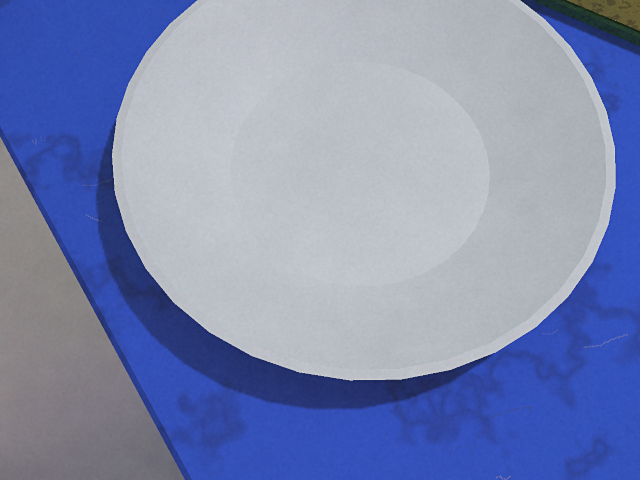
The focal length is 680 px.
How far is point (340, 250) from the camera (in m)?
0.227
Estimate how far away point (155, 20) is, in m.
0.273
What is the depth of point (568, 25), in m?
0.272
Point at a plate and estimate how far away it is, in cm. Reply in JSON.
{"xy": [364, 178], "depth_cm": 23.8}
